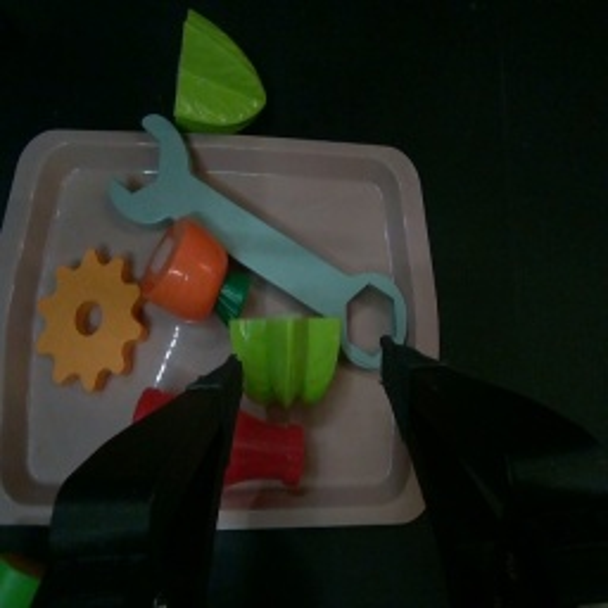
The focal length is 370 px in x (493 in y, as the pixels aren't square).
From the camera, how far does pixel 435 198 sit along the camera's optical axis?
0.710ft

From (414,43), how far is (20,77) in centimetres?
23.5

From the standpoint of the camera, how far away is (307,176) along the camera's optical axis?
0.696 ft

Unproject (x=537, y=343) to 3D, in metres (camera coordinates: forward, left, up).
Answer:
(0.206, -0.130, -0.015)

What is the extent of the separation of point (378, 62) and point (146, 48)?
141 mm

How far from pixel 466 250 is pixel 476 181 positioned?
0.034m

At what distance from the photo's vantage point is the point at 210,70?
0.615ft

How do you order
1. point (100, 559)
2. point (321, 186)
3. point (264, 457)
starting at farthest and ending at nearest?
point (321, 186), point (264, 457), point (100, 559)

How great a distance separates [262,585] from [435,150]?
20.1 cm

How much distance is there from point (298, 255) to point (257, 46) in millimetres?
109

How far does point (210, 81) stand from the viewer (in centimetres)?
18.8

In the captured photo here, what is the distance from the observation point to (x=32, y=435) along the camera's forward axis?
0.581ft

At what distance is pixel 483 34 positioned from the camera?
0.788ft

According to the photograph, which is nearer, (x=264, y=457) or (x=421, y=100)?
(x=264, y=457)

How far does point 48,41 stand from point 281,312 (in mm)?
183

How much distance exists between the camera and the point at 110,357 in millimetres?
178

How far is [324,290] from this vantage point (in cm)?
19.0

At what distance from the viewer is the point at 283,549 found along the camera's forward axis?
7.06 inches

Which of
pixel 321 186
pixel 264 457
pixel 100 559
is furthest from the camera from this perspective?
pixel 321 186

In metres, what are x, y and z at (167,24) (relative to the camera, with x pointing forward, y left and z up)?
(0.224, 0.084, 0.128)

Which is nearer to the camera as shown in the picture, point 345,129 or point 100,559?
point 100,559

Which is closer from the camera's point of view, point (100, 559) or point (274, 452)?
point (100, 559)

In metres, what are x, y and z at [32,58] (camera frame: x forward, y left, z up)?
(0.214, 0.158, 0.108)
